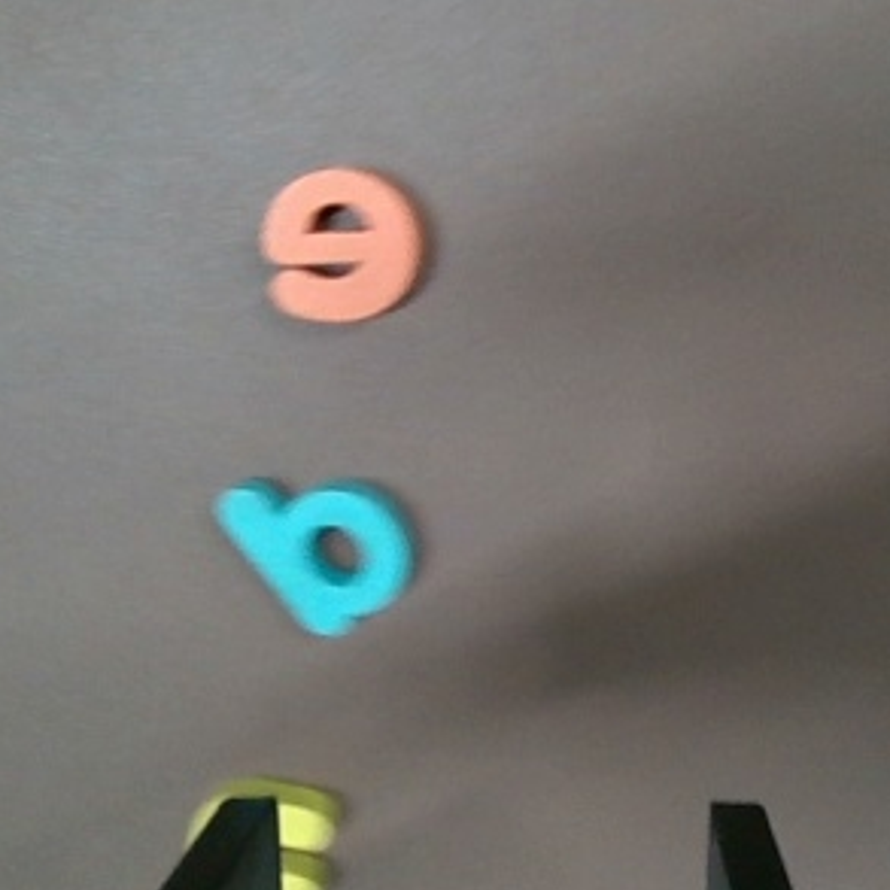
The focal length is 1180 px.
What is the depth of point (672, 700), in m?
0.22
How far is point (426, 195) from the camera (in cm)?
20.3
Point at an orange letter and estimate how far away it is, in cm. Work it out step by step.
Position in the image: (344, 247)
Opposite edges: (262, 246), (426, 246)
Size in pixels = 426 - 262 = 164 px
Actual size ≈ 2.8 cm
Depth = focal length * actual size / size in pixels = 1180 * 2.8 / 164 = 20.1 cm
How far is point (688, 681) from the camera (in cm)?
22.2
